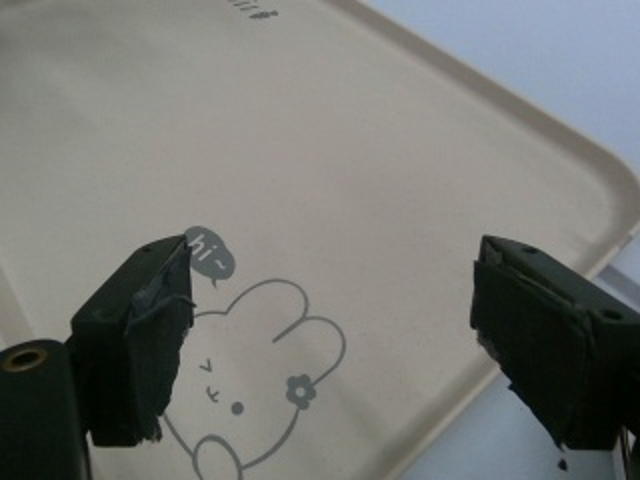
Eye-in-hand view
quick check: the spot at pixel (537,363) or the rabbit drawing at (257,399) closer to cam? Answer: When the spot at pixel (537,363) and the rabbit drawing at (257,399) are compared by distance to the camera, the closer is the spot at pixel (537,363).
Camera distance of the spot at pixel (579,391)? Round it. Answer: The spot at pixel (579,391) has a depth from the camera of 3 inches.
Which has more distance from the camera: the spot at pixel (341,415) or the spot at pixel (211,105)? Answer: Comparing the spot at pixel (341,415) and the spot at pixel (211,105), the more distant object is the spot at pixel (211,105).
If I'm looking through this camera, how far away is the spot at pixel (281,431)? Round it. Answer: Relative to the camera, the spot at pixel (281,431) sits at a depth of 6 inches.
The spot at pixel (299,319) and the spot at pixel (27,135): which is further from the camera? Answer: Of the pair the spot at pixel (299,319) and the spot at pixel (27,135), the one farther out is the spot at pixel (27,135).
Please give distance of the spot at pixel (211,105) from the rabbit drawing at (257,399). Round it. Answer: Between the spot at pixel (211,105) and the rabbit drawing at (257,399), the distance is 7 inches.
